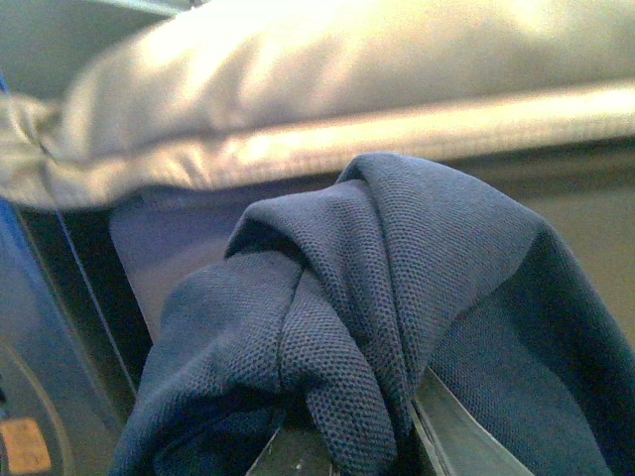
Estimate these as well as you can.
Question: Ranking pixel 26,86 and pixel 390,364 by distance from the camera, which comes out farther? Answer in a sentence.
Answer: I think pixel 26,86.

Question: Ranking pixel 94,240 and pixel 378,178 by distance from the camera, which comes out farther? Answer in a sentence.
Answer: I think pixel 94,240.

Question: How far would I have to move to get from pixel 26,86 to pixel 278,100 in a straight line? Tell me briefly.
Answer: approx 14.4 cm

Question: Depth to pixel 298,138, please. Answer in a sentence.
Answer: I'd say 20.8 cm.

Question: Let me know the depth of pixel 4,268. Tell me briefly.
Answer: Depth: 23.6 cm.

